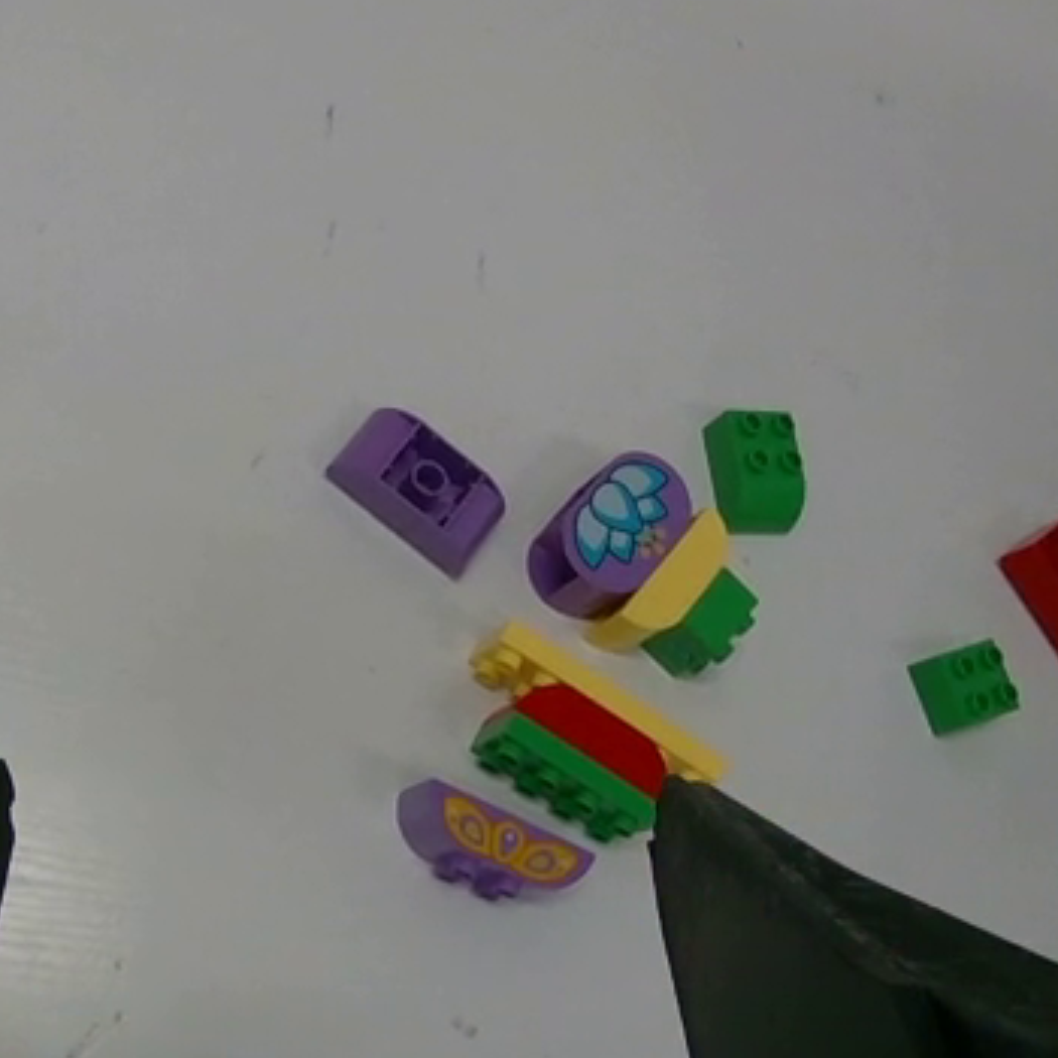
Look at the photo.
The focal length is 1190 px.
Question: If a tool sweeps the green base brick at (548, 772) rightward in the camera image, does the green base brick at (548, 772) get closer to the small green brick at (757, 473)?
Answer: yes

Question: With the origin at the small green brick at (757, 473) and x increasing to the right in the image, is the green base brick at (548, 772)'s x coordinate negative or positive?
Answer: negative

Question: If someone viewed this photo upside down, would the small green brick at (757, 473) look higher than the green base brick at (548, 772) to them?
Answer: no

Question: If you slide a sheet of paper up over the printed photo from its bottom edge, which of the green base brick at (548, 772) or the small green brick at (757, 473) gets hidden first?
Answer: the green base brick

